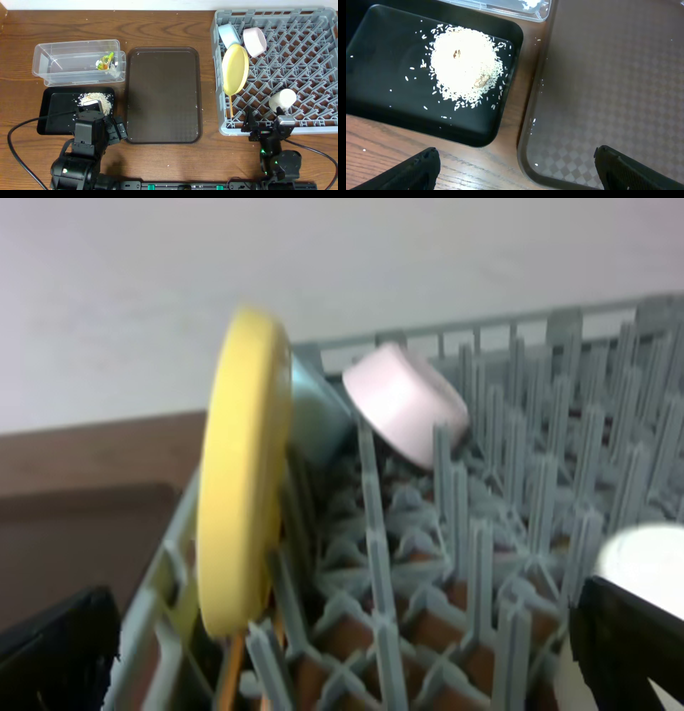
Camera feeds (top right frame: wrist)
Teleop check — nudging the hand 8 centimeters forward, would it still be short of the black tray @ column 377, row 95? Return a boolean.
=> True
Relative to where the hand is now, is the black tray @ column 377, row 95 left or right? Tell me briefly.
=> Left!
